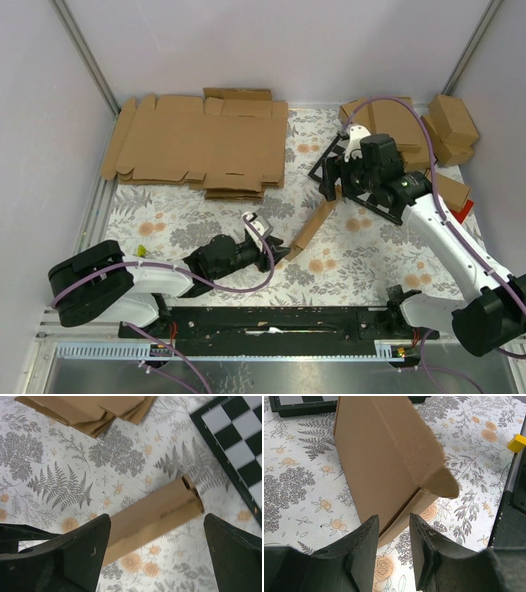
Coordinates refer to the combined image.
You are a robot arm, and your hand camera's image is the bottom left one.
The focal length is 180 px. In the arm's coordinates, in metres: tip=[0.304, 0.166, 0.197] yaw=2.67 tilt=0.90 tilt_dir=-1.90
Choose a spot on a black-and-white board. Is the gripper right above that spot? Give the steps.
Black-and-white board: at (256, 454)
Spot straight below the gripper: (165, 511)
Gap right in the image ≈ 0.130 m
Gap up in the image ≈ 0.083 m
Image right, in the arm's axes = (cos(yaw), sin(yaw)) = (cos(2.67), sin(2.67)) = (-0.891, 0.454)
Image up, in the arm's axes = (-sin(yaw), cos(yaw)) = (-0.454, -0.891)
Move = gap right * image right + gap up * image up = 0.130 * (-0.891, 0.454) + 0.083 * (-0.454, -0.891) = (-0.154, -0.015) m
New position = tip + move = (0.304, 0.166) + (-0.154, -0.015) = (0.150, 0.151) m
Distance to move = sqrt((-0.154)^2 + (-0.015)^2) = 0.155 m
Lined up (within 0.02 m)? 0.155 >= 0.02, so no
